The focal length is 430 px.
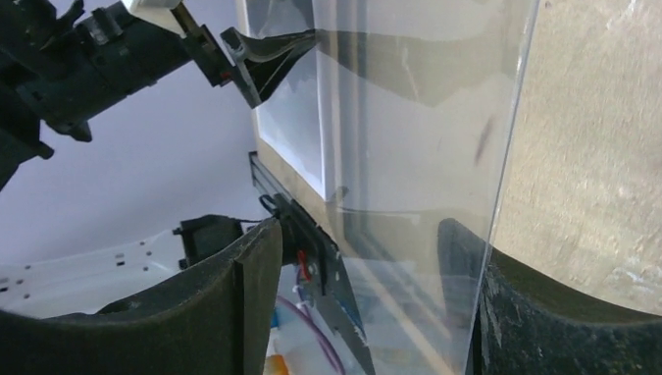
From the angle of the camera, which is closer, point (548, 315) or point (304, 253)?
point (548, 315)

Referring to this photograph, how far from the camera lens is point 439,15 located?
0.733 ft

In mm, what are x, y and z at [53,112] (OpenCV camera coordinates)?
(-190, -52, 306)

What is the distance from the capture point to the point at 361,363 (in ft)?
1.480

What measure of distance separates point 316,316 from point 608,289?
0.470 m

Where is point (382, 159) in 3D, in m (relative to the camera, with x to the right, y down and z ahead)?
(0.040, -0.021, 0.320)

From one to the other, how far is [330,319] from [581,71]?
0.438 metres

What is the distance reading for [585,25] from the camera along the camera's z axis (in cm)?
14.4

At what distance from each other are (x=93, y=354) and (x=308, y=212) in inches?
19.42

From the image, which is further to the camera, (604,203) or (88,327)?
(604,203)

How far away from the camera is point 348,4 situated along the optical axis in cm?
31.7

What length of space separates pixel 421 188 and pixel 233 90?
58.3 centimetres

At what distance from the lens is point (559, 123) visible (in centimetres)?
16.3

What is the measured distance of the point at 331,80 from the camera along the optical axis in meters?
0.374

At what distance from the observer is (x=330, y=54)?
1.196 ft

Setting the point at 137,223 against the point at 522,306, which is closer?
the point at 522,306

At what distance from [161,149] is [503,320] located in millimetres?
778

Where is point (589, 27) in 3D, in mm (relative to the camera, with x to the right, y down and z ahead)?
(92, -57, 142)

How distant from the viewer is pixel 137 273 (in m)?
0.485

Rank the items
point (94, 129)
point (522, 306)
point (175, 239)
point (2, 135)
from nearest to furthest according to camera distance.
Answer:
point (522, 306), point (2, 135), point (175, 239), point (94, 129)

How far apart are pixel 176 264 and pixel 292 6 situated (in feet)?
1.020

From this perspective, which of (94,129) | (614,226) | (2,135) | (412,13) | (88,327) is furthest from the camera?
(94,129)

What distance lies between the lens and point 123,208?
78.6cm
